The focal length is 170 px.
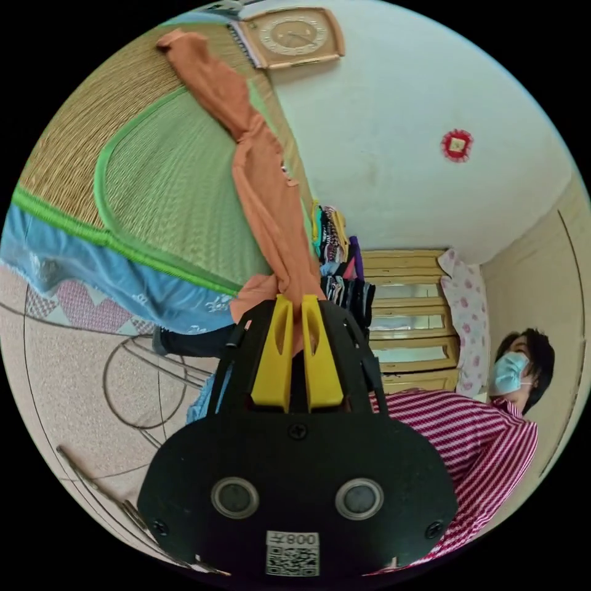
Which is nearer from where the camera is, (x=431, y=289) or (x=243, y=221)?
(x=243, y=221)

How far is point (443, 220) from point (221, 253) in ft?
5.62

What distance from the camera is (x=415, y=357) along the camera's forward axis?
1449 millimetres

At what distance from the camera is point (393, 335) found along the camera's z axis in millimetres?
1557

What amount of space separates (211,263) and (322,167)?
93.0 centimetres

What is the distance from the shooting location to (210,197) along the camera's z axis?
222 millimetres

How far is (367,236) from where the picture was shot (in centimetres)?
152.4

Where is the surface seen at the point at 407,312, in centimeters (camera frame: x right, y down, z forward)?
(113.7, 11.1, 156.2)

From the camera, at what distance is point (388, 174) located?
77.4cm

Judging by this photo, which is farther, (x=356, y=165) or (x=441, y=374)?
(x=441, y=374)

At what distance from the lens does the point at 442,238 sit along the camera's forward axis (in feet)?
4.38

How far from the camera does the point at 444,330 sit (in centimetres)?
142.2

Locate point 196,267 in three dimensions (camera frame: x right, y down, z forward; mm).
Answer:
(-140, -47, 214)

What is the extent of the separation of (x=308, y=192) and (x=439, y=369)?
6.433 ft

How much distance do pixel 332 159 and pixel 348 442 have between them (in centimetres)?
107.2

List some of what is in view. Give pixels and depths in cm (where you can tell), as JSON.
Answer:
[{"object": "brown long sleeve", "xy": [264, 184], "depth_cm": 39.0}, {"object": "striped shirt", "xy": [480, 437]}, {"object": "clock", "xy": [295, 37]}, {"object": "blue sheet", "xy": [124, 276]}]

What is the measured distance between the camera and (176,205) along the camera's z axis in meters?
0.17
